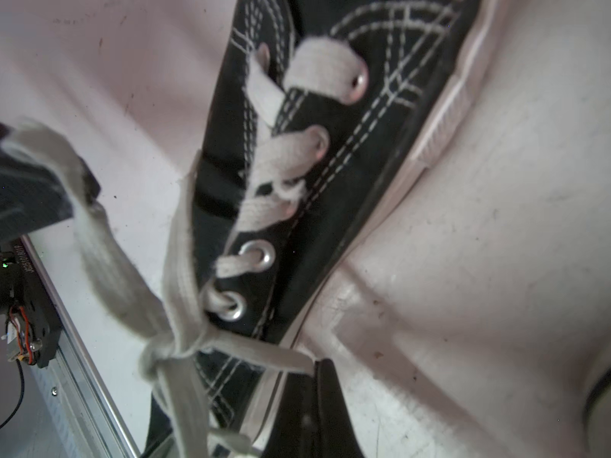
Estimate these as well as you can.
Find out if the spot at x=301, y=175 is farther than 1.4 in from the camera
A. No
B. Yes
B.

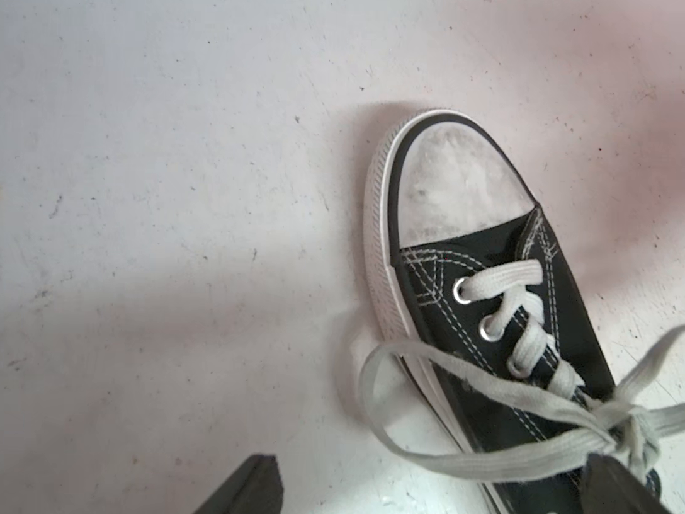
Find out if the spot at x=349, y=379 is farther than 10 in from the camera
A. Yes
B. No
B.

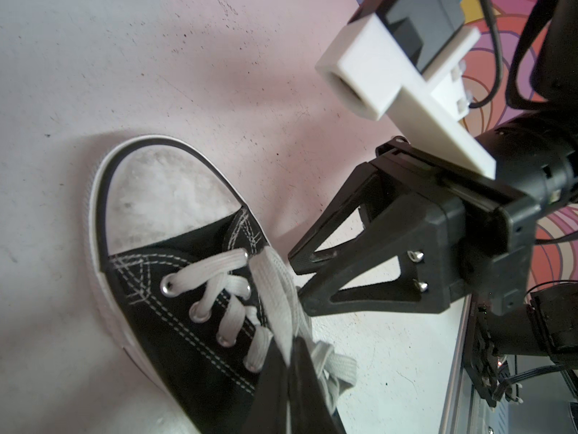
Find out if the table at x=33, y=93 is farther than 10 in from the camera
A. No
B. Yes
A.

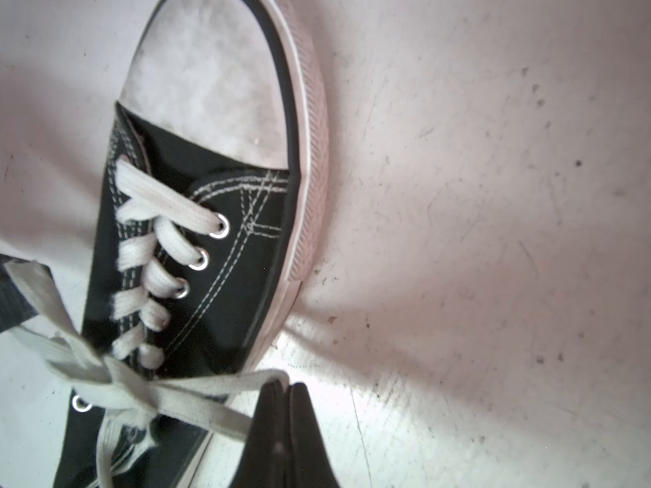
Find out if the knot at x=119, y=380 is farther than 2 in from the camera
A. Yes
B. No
A.

